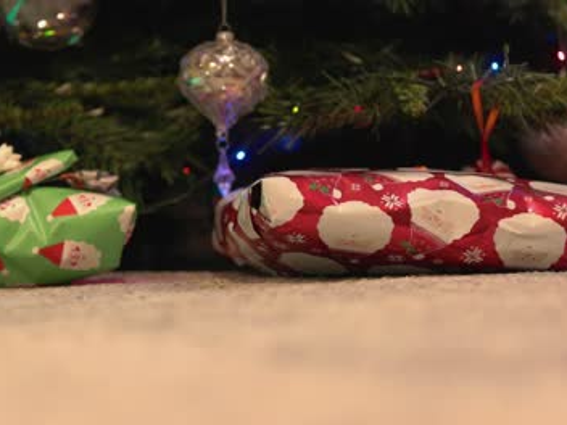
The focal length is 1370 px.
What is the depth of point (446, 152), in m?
1.297
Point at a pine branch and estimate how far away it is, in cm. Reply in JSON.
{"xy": [418, 97], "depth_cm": 110.4}
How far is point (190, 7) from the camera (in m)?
1.301
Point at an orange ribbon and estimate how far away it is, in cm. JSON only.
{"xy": [484, 124], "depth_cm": 116.2}
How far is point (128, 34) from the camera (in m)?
1.265
